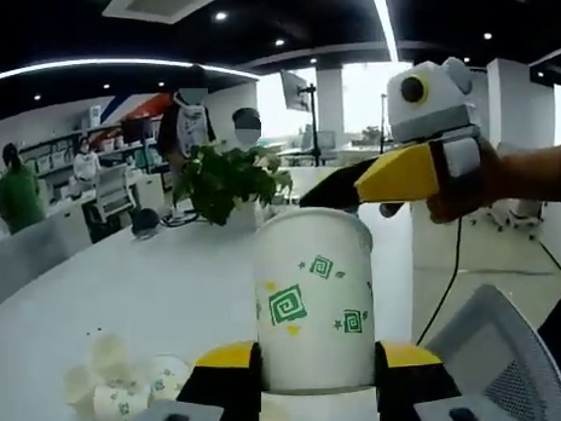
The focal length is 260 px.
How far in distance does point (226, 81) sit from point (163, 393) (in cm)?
681.9

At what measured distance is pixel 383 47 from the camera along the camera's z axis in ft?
13.61

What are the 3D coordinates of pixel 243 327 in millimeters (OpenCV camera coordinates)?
(-74, 214, 439)

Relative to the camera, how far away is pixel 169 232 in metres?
0.95

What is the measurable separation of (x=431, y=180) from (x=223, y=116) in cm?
689.6

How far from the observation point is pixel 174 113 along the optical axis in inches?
60.50

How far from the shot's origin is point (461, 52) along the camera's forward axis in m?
3.31

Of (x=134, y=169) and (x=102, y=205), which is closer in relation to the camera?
(x=102, y=205)

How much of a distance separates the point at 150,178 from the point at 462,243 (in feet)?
12.00

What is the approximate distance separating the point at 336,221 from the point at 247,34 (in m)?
4.94

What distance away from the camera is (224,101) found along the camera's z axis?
6.27 m

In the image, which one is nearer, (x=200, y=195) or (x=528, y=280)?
(x=200, y=195)

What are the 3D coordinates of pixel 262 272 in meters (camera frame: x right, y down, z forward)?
(-0.008, 0.028, 0.114)

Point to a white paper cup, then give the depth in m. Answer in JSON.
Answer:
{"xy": [313, 296], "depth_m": 0.096}

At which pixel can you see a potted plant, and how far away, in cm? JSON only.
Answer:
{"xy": [227, 174], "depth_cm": 76.7}

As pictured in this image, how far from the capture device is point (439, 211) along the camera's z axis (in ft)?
0.61

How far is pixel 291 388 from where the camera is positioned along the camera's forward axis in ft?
0.26

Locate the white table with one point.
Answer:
[80, 296]

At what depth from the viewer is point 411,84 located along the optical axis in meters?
0.17

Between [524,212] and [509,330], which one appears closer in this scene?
[509,330]
